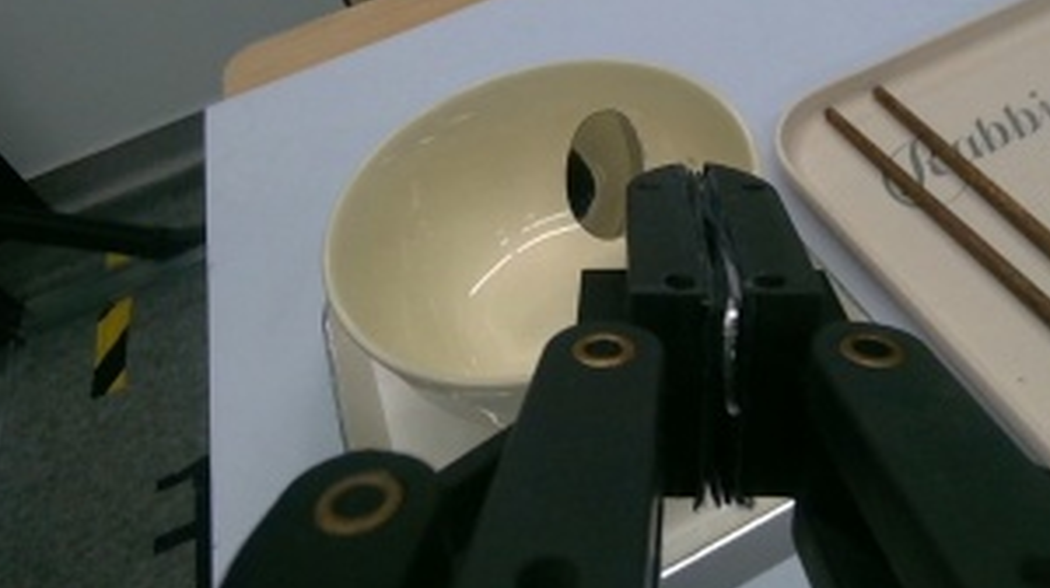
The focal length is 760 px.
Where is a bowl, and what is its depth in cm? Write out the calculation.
Pixel: (470, 246)
Opposite edges: (340, 392), (653, 66)
Size in the image = sqrt((653 - 340)**2 + (392 - 66)**2) = 452 px
Real size ~ 14.2 cm
Distance = focal length * real size / size in the image = 760 * 14.2 / 452 = 23.9 cm
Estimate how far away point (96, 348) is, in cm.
115.4
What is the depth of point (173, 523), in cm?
93.0
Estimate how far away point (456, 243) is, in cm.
25.2
